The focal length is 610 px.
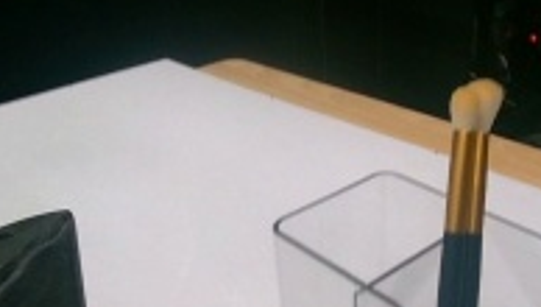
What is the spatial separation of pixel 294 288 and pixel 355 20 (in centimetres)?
151.3

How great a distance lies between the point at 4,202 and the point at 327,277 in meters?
0.334

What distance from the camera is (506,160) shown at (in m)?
0.492

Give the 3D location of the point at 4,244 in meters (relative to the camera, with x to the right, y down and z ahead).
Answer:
(-0.034, 0.012, 0.080)

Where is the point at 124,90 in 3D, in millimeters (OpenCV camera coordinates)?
(-151, -65, 652)

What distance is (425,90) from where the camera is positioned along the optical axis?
171.2 cm

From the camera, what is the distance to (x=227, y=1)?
150.9 centimetres

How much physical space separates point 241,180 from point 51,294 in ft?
1.222

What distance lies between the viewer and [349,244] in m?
0.233

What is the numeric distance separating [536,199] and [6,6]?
1.060 m

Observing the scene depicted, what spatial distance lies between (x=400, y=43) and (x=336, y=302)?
61.70 inches

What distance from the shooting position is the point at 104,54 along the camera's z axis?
1321 millimetres

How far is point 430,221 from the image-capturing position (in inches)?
8.97

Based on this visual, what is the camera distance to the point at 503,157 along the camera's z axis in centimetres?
49.6

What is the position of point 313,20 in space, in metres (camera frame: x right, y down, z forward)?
(0.118, -0.347, 1.621)

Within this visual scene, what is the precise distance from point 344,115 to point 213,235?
25.5 centimetres

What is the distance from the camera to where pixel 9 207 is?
0.439 meters

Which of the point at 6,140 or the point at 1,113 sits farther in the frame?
the point at 1,113

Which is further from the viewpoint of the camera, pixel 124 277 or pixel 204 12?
pixel 204 12

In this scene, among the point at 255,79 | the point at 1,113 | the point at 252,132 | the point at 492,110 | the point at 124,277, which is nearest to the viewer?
the point at 492,110

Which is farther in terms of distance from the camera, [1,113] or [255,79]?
[255,79]

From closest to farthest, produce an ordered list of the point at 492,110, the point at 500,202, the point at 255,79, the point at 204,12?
the point at 492,110 < the point at 500,202 < the point at 255,79 < the point at 204,12

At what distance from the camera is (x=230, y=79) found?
733 mm
